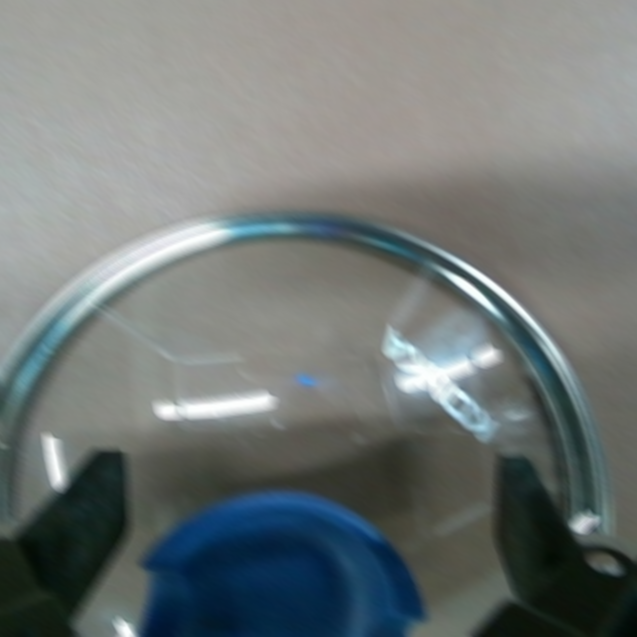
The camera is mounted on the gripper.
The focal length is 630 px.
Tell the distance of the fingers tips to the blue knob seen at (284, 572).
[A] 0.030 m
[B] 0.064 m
[A]

